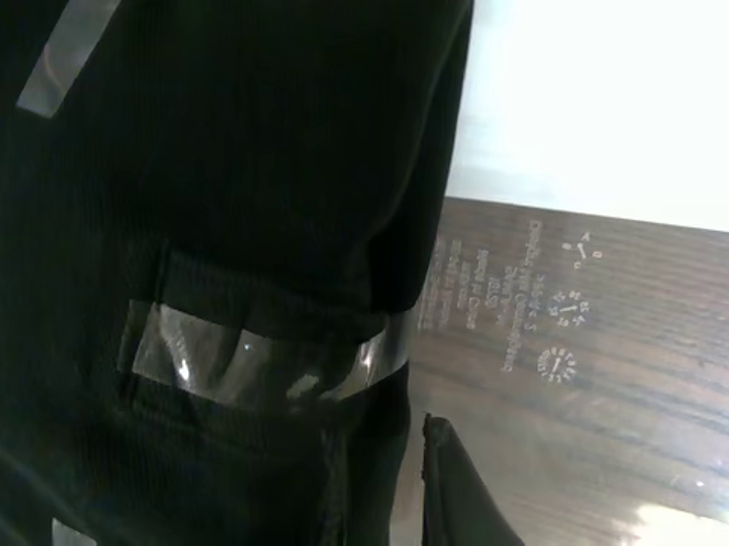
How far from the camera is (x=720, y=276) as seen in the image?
11.5 cm

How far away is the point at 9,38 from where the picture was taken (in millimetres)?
87

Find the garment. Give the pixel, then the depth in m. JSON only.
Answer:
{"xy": [187, 228], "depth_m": 0.080}

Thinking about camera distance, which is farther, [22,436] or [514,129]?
[514,129]

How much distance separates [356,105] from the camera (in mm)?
82

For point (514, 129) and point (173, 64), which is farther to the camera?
point (514, 129)

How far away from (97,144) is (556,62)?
0.100 metres

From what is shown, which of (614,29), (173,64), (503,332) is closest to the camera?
(173,64)

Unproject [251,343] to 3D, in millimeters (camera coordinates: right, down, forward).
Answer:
(-18, 11, 80)

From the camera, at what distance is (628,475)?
0.431 ft

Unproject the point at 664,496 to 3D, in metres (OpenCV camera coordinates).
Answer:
(0.080, 0.059, 0.130)

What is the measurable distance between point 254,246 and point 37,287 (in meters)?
0.043

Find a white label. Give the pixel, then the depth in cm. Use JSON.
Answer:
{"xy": [672, 106], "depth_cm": 11.1}

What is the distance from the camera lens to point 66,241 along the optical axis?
8.5cm

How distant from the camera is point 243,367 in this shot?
8.1cm

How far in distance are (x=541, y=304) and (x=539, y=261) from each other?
1.1cm

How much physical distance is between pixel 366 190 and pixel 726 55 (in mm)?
88

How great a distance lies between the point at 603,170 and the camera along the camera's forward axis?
0.117 metres

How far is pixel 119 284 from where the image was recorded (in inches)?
3.24
